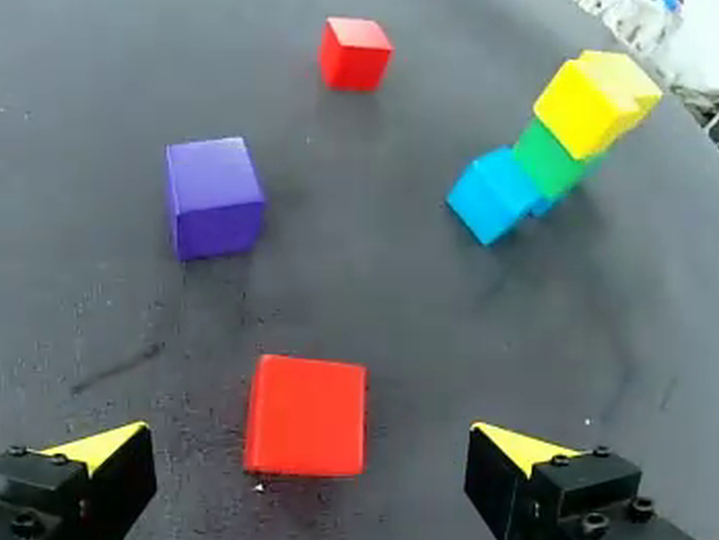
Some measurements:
What would you say the width of the purple cube at pixel (213,196) is? Round it. Don't use digits. Answer: Three centimetres
